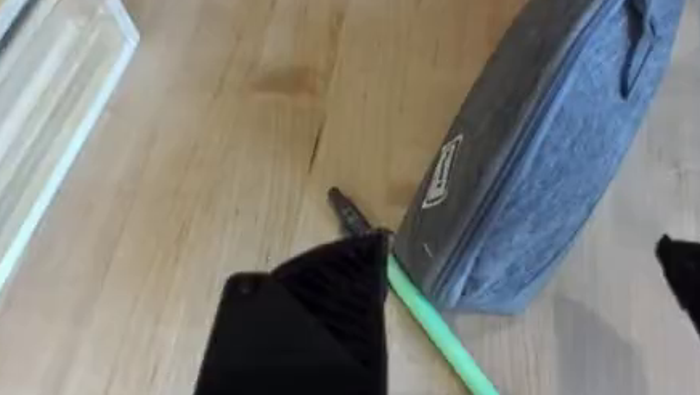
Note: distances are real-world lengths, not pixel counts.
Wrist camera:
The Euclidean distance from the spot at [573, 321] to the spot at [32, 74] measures 31.3 cm.
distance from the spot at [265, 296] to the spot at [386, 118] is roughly 23.0 cm
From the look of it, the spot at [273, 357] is 11.4 cm from the camera.
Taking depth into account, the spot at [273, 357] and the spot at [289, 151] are 23.5 cm apart.
